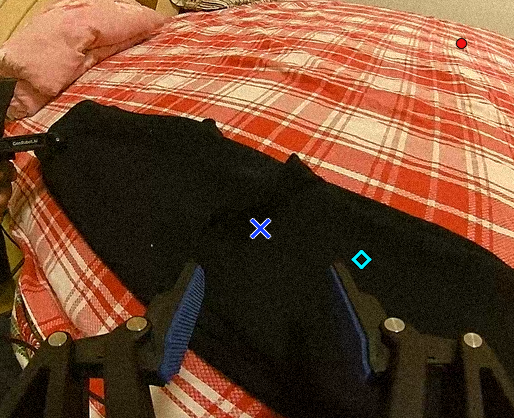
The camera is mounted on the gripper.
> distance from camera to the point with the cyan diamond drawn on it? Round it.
7 inches.
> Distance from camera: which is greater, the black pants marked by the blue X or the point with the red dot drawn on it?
The point with the red dot drawn on it.
